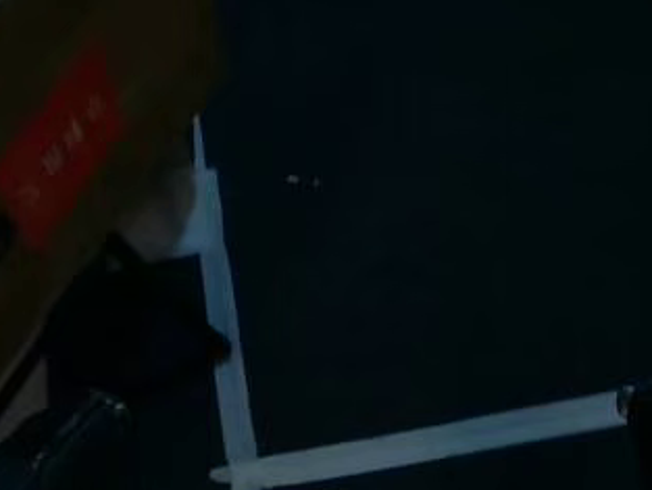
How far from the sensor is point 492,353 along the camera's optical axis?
2.912ft

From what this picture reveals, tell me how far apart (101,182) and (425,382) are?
466 millimetres

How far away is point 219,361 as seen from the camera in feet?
3.013

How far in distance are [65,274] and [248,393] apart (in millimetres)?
408

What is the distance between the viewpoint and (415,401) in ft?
2.831

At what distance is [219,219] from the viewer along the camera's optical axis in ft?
3.401

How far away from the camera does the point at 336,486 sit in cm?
81.6

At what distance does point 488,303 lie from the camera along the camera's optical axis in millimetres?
926

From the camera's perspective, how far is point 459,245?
97.7cm

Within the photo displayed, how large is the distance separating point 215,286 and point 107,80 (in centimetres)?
51.0

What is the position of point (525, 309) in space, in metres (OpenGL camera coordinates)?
(0.214, -0.070, -0.915)

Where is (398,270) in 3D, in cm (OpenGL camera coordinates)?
(8.2, -2.9, -96.4)

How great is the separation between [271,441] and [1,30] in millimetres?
548

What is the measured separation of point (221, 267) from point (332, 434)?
0.252m

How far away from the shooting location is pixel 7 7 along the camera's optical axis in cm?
40.3

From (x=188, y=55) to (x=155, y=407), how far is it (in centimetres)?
45.2

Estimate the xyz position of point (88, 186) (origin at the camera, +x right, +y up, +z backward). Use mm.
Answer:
(-141, 34, -506)

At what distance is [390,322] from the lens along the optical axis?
924 mm
